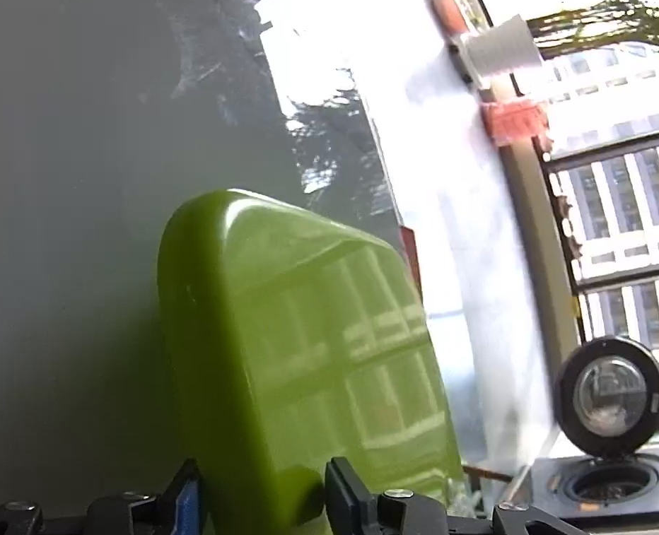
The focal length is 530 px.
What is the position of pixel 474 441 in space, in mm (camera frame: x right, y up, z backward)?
(468, -529, -1561)

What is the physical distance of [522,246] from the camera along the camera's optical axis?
262.6cm

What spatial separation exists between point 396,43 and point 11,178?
1.846 meters

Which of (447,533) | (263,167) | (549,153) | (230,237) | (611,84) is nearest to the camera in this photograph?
(447,533)

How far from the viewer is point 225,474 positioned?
0.365ft

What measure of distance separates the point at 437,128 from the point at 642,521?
1.525 m

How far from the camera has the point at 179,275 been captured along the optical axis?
4.68 inches

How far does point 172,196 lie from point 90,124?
0.140 feet

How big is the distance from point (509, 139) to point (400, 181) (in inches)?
55.91

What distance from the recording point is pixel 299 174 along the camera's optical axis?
0.898ft

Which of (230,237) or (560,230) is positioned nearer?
(230,237)

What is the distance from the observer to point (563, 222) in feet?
8.709

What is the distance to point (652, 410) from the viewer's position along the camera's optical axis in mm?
1821

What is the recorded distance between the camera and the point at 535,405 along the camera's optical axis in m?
2.319

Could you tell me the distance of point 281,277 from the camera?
14.0 cm

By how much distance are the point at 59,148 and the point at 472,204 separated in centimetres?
201.2

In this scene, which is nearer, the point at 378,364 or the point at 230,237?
the point at 230,237

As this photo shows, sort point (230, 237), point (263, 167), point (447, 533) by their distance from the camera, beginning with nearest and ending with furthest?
point (447, 533) → point (230, 237) → point (263, 167)

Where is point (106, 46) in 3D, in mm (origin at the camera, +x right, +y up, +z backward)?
(-84, 91, -185)

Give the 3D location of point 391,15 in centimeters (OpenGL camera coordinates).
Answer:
(25.2, 94.9, -182.6)

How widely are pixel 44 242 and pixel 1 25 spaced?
0.084 meters

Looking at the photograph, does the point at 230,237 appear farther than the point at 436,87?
No

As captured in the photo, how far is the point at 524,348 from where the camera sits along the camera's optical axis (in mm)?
2282
